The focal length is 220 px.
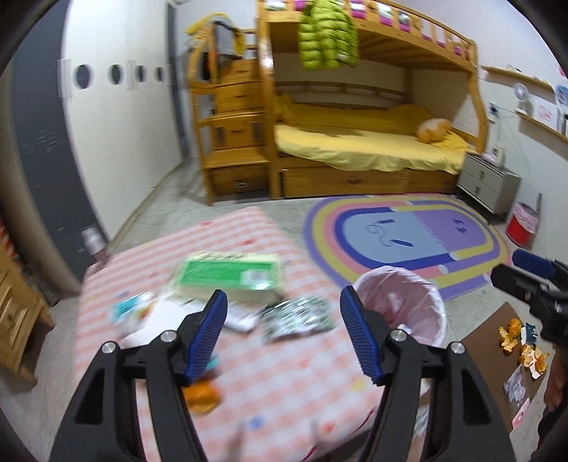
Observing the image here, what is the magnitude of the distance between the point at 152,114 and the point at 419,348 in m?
2.190

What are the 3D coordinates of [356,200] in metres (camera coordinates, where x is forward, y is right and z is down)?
(1.378, 0.485, -0.263)

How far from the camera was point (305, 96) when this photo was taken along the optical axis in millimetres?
2166

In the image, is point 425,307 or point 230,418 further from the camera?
point 425,307

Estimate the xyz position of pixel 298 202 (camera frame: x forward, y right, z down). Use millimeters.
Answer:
(1392, 94, -244)

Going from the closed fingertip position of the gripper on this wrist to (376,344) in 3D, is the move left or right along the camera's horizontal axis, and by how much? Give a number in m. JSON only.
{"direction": "right", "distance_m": 0.035}

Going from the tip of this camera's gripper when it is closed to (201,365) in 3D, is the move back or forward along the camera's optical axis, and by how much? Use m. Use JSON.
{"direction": "back", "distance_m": 0.059}

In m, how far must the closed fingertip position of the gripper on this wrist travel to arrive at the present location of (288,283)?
0.196

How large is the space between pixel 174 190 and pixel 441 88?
3017 millimetres

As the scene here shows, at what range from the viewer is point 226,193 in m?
1.508

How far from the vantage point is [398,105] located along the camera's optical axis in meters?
2.222

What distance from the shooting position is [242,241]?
413 millimetres

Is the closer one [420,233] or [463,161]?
[420,233]

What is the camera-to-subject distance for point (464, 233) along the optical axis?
41.63 inches

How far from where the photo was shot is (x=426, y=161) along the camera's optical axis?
1.275 metres

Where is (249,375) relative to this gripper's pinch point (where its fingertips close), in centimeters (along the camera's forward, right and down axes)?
(8.3, -3.9, 11.9)

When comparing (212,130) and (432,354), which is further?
(212,130)

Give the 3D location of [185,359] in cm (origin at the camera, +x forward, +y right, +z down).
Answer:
(6.5, -3.5, 4.3)

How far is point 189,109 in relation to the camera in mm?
2151

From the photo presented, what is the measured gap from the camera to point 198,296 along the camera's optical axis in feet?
0.886

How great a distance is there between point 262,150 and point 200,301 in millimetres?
1364

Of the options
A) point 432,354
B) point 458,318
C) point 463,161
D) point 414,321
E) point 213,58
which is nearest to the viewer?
point 432,354

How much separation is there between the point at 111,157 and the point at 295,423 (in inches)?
62.93

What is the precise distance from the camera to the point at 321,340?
9.68 inches

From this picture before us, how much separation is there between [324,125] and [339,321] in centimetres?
201.2

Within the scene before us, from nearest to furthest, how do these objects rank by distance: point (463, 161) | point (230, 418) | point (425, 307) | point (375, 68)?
point (230, 418) → point (425, 307) → point (463, 161) → point (375, 68)

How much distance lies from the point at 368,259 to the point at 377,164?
2.331ft
